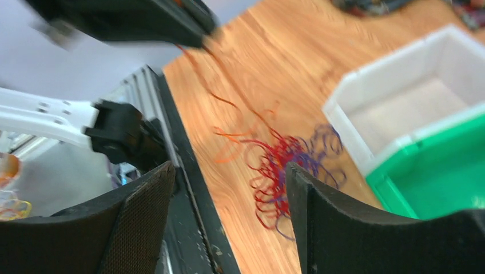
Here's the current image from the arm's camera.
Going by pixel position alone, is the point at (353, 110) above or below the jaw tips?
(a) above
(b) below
a
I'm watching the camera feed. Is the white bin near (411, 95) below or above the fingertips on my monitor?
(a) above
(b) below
a
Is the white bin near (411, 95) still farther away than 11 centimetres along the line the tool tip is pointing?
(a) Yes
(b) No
a
